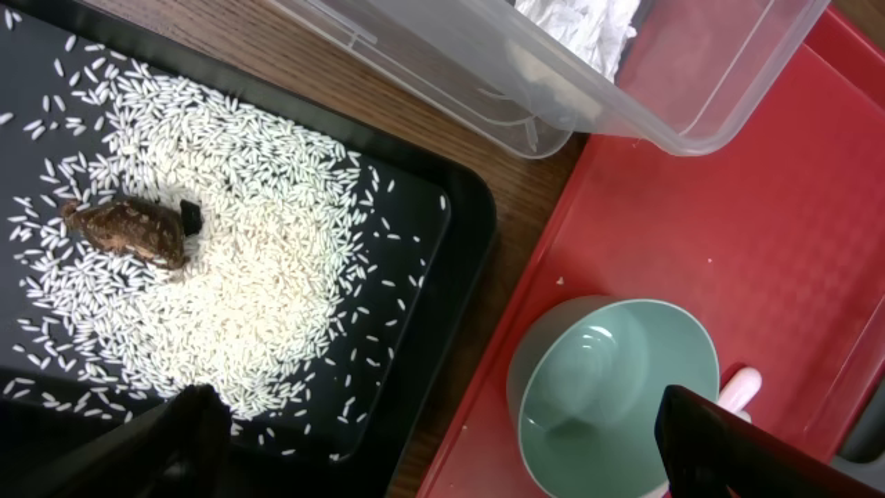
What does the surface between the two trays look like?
It has a brown wood-grain pattern.
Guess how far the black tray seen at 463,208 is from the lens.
about 23.2 centimeters
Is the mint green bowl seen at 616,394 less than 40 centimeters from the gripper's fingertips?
yes
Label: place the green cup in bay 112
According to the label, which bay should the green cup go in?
Bay 112
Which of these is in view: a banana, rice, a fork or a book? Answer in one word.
Rice
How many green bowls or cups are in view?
There is one.
